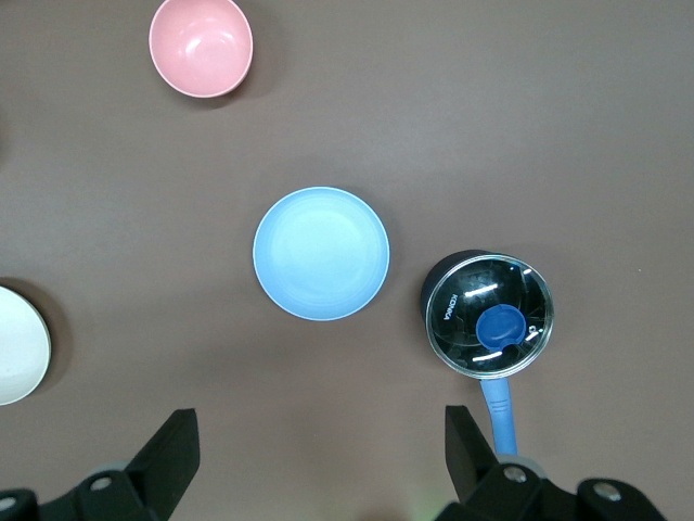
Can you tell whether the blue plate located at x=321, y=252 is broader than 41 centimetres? no
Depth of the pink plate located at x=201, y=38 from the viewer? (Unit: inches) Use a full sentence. In this image, the depth of the pink plate located at x=201, y=38 is roughly 23.2 inches.
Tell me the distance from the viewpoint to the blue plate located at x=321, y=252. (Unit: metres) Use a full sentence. Looking through the camera, the blue plate located at x=321, y=252 is about 0.636 metres away.
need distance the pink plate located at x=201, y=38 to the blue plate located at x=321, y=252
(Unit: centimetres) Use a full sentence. The actual distance between the pink plate located at x=201, y=38 and the blue plate located at x=321, y=252 is close to 34.8 centimetres.
